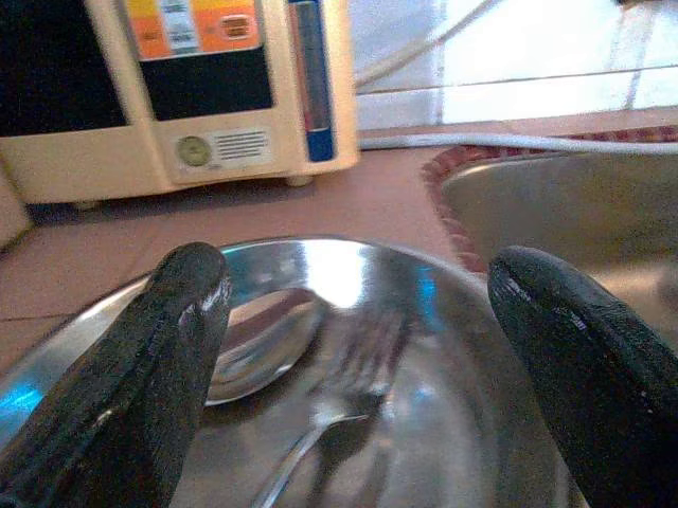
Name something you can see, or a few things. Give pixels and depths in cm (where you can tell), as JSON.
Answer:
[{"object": "metal spoon", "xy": [260, 345], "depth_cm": 16.4}, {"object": "metal fork", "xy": [340, 397], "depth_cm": 15.2}, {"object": "round shiny steel bowl", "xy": [424, 306]}]

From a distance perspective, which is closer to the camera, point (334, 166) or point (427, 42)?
point (334, 166)

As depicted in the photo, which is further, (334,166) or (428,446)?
(334,166)

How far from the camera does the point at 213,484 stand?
0.125 m

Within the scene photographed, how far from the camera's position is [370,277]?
0.173 metres

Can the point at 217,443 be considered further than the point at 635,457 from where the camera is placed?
Yes

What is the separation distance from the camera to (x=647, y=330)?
66 mm

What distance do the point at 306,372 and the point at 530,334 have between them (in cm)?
9.5

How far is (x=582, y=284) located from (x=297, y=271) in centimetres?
11.8

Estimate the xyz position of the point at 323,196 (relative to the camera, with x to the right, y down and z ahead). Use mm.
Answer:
(-13, -39, 288)

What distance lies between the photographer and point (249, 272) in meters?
0.176

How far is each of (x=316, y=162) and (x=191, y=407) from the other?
0.680 feet

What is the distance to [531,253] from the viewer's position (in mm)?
96

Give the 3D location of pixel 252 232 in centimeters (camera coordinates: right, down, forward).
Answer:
(-5.3, -1.3, 25.2)

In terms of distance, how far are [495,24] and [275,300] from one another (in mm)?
341

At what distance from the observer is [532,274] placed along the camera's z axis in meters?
0.089

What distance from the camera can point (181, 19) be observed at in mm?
219

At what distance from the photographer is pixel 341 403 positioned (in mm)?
150
